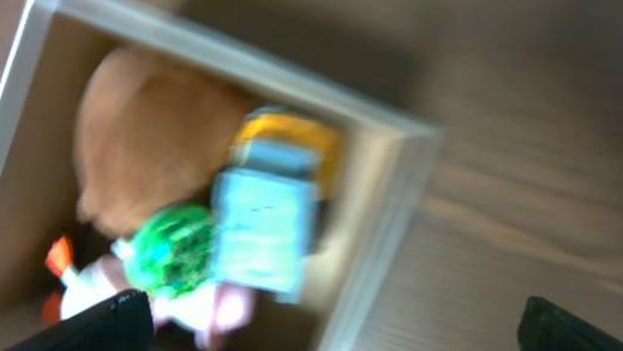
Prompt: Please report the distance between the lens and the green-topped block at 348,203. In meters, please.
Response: not in this picture

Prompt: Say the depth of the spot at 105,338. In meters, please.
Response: about 0.08 metres

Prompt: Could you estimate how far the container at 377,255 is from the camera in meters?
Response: about 0.28 metres

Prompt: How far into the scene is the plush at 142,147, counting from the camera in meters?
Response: about 0.20 metres

